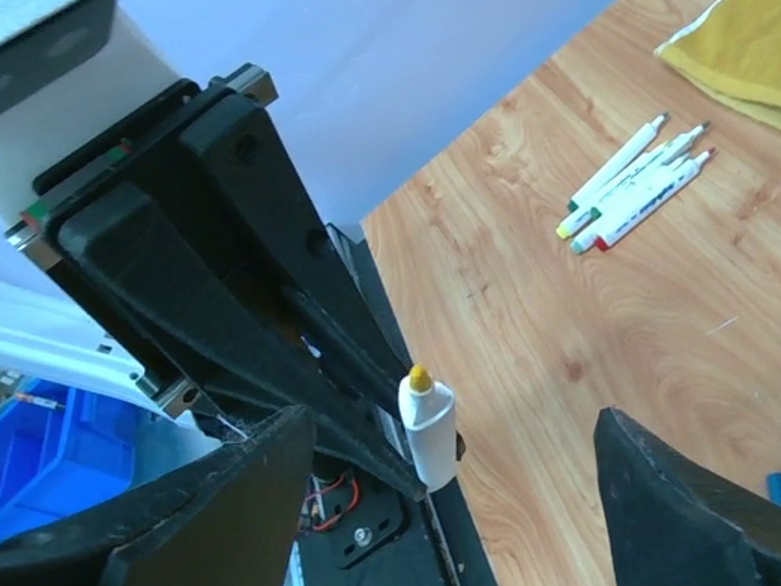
How much lateral travel brings the tool tip in line with the white pen at (673, 149) (centimeters)?

right 15.4 centimetres

What distance along the pointing axis separates the jaws from the white pen at (673, 149) (centimeters)?

35.0 centimetres

